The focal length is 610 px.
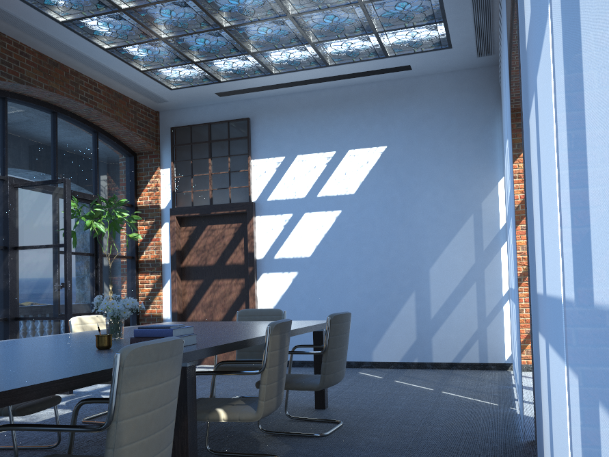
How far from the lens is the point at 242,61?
7.78m

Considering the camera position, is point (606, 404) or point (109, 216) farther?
point (109, 216)

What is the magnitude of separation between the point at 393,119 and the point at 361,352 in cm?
327

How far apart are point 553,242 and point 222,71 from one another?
23.7ft

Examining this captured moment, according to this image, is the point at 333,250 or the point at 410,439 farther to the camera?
the point at 333,250

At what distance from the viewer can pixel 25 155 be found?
24.6ft

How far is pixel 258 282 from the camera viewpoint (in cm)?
895

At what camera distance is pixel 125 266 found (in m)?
9.33

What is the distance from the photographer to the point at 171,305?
935 centimetres

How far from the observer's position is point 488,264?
7982mm

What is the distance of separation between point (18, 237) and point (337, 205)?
13.8ft

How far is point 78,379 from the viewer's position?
218cm

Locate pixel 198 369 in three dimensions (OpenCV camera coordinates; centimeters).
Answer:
(-155, 205, 870)

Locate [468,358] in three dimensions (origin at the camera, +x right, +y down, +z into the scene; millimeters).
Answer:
(2165, 1710, 7949)

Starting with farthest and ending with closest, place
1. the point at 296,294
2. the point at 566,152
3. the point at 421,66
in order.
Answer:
the point at 296,294 → the point at 421,66 → the point at 566,152

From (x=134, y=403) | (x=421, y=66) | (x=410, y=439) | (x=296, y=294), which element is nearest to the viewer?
(x=134, y=403)

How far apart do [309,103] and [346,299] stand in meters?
2.90

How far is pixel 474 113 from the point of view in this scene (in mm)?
8224

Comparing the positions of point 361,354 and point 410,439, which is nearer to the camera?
point 410,439

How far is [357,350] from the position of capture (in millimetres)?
8406

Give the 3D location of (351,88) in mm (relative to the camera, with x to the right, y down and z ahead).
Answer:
(669, -1984, 8777)

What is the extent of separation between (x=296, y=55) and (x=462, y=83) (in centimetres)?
231

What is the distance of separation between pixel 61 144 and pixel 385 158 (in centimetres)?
440
